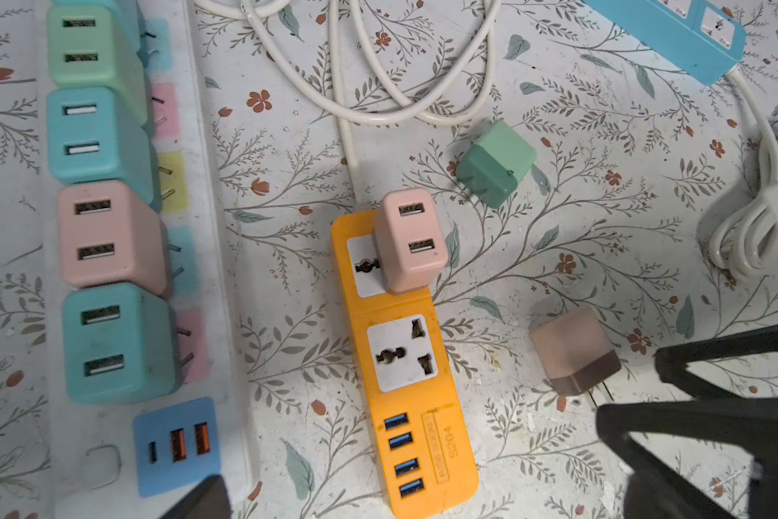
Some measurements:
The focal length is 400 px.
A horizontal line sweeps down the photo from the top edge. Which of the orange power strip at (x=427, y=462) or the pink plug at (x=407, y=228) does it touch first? The pink plug
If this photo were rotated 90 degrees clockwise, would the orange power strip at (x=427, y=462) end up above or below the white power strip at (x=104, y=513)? Below
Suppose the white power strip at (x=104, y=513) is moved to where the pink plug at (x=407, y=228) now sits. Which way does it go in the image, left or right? Right
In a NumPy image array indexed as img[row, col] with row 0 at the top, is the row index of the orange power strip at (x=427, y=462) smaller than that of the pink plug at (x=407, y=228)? No
